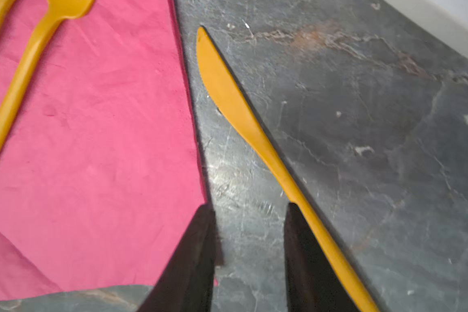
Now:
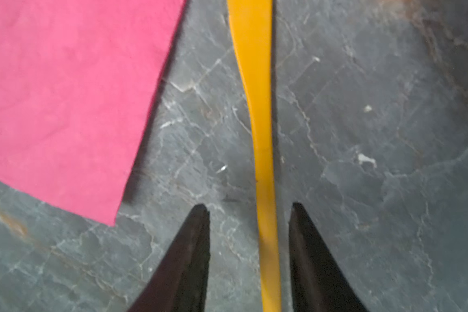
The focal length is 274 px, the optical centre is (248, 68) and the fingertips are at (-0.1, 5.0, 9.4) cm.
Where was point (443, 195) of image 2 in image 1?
[443, 145]
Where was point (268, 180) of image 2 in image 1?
[302, 200]
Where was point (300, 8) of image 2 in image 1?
[256, 80]
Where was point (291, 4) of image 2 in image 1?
[250, 80]
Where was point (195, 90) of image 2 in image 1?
[224, 163]
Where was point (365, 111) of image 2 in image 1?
[338, 116]
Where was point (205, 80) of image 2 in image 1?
[227, 153]
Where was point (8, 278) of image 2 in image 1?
out of view
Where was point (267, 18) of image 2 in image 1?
[240, 95]
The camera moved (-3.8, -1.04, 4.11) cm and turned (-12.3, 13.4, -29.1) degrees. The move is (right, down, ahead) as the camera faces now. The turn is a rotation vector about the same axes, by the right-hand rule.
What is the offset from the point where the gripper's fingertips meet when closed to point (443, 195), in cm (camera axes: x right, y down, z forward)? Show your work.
In image 1: (443, 145)
Lens distortion: small
Corrected for the turn = (443, 145) rotated by (12.3, -13.4, 29.1) degrees = (316, 138)
Parallax in x = 316 - 443 = -127 px
Pixels from centre = 316 - 248 = 68 px
Depth = (focal length * move right - pixels from centre * move ahead) / parallax = (274 * (-3.8) - 68 * 4.11) / (-127) = (-1041.2 - 279.48) / (-127) = -1320.68 / (-127) = 10.4 cm
Right of the camera: about 7.4 cm
Down from the camera: about 4.5 cm
From the fingertips = (right, down, depth) - fingertips = (7.4, 4.5, 10.4) - (-0.1, 5.0, 9.4) = (7.5, -0.5, 1.0) cm
Would the fingertips close on that exact spot? no
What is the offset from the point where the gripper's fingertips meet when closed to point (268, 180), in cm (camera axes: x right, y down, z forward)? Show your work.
In image 1: (302, 200)
Lens distortion: small
Corrected for the turn = (302, 200) rotated by (12.3, -13.4, 29.1) degrees = (186, 129)
Parallax in x = 186 - 268 = -82 px
Pixels from centre = 186 - 248 = -62 px
Depth = (focal length * move right - pixels from centre * move ahead) / parallax = (274 * (-3.8) - (-62) * 4.11) / (-82) = (-1041.2 - (-254.82)) / (-82) = -786.38 / (-82) = 9.6 cm
Right of the camera: about 0.7 cm
Down from the camera: about 3.7 cm
From the fingertips = (right, down, depth) - fingertips = (0.7, 3.7, 9.6) - (-0.1, 5.0, 9.4) = (0.8, -1.3, 0.2) cm
Would the fingertips close on that exact spot? maybe
